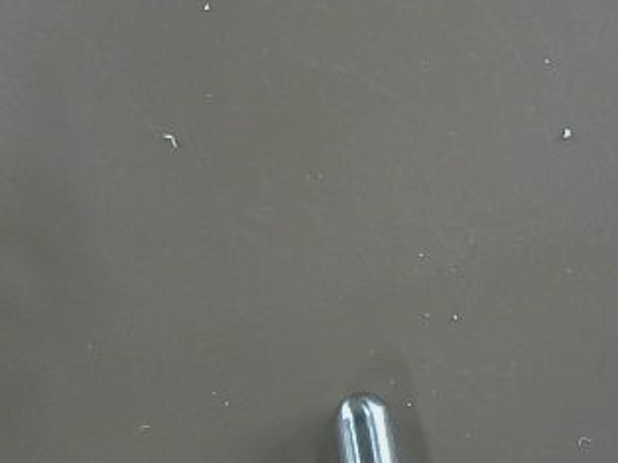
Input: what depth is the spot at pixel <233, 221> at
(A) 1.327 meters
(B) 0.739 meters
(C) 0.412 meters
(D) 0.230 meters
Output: C
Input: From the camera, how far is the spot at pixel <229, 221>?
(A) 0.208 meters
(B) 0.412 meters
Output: B
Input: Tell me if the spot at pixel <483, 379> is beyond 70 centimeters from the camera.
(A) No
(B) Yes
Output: A
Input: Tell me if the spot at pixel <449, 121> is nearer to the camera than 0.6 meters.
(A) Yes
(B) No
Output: A
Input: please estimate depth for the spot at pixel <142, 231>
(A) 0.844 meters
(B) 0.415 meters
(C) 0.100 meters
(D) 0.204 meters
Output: B
